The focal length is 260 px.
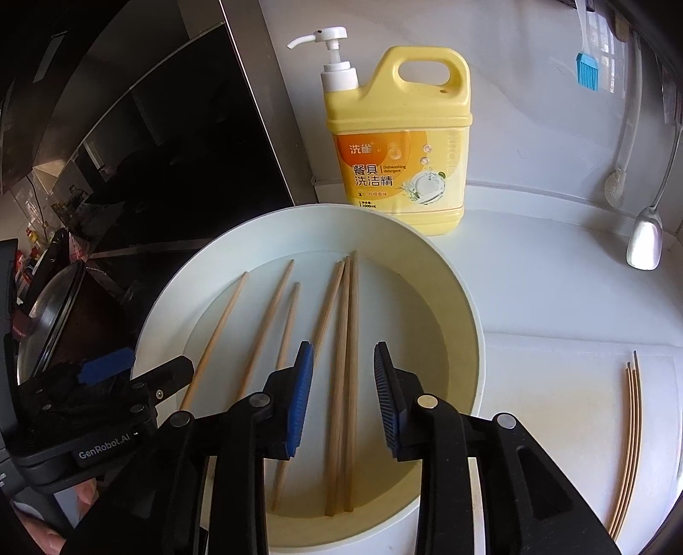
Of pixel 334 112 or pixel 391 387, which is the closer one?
pixel 391 387

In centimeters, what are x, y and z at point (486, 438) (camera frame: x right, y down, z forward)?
(4.5, 4.6, 6.4)

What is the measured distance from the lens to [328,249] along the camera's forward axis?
0.918 ft

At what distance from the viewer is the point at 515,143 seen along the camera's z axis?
0.24 meters

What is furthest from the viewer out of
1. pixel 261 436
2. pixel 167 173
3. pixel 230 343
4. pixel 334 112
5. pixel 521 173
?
pixel 167 173

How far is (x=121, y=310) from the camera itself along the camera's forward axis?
0.827ft

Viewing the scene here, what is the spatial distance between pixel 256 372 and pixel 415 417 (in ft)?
0.59

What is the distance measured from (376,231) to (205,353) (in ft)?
0.68

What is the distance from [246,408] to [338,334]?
0.15 metres

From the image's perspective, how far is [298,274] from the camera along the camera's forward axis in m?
0.28

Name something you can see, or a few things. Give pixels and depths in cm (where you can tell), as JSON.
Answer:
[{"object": "yellow detergent bottle", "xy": [397, 140], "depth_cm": 20.8}, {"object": "shallow white basin", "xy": [448, 273], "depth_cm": 18.0}, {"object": "blue brush", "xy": [587, 70]}, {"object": "metal spoon", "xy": [645, 243]}, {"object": "white counter", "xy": [555, 298], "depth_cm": 22.1}]

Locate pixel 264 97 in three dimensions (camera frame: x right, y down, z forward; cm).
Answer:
(-8.4, -20.6, 21.5)

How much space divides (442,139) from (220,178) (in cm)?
26.2

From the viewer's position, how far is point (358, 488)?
5.85 inches

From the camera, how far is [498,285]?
24.8 centimetres

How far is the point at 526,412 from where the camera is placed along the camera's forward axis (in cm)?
16.0

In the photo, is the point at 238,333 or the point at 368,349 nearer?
the point at 368,349

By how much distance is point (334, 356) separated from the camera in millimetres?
214
